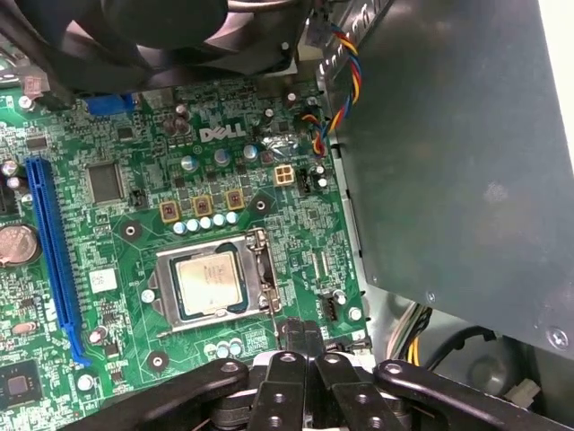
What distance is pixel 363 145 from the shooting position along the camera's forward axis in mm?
193

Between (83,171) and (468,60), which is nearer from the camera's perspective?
(468,60)

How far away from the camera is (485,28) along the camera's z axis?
98 millimetres

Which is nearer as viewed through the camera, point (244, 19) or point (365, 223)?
point (244, 19)

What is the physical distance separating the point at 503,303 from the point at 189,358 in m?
0.16

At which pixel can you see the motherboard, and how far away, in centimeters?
(126, 233), 19.9 centimeters

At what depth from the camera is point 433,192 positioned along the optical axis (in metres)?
0.14

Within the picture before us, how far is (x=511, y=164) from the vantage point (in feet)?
0.32

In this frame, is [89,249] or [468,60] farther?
[89,249]

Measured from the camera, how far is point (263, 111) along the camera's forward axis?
0.21 metres

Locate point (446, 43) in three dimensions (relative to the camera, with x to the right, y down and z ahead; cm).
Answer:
(5.2, -5.8, 11.4)

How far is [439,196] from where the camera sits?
0.14 meters

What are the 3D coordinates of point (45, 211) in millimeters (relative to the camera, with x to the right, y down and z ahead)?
(-127, -6, 186)

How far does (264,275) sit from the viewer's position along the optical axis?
8.19 inches

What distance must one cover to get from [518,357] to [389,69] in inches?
8.58

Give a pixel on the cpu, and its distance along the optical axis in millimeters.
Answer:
[204,283], 200 millimeters

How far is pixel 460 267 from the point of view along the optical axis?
0.13 metres

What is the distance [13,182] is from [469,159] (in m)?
0.21
